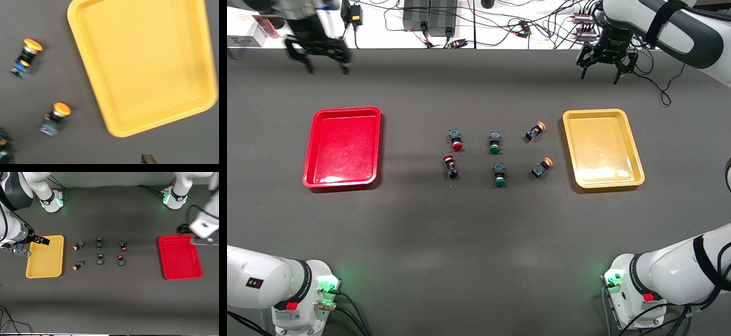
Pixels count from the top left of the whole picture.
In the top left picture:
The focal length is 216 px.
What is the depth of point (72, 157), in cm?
57.0
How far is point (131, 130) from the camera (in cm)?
51.6
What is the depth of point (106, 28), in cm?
45.8
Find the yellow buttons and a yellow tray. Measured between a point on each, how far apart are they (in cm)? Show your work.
Yellow buttons: at (27, 55), depth: about 44.3 cm
Yellow tray: at (144, 46), depth: about 47.5 cm
Offset across the image: about 25.2 cm
Depth offset = 47.5 - 44.3 = 3.2 cm
Total distance = sqrt(offset across the image^2 + depth offset^2) = sqrt(25.2^2 + 3.2^2) = 25.4 cm
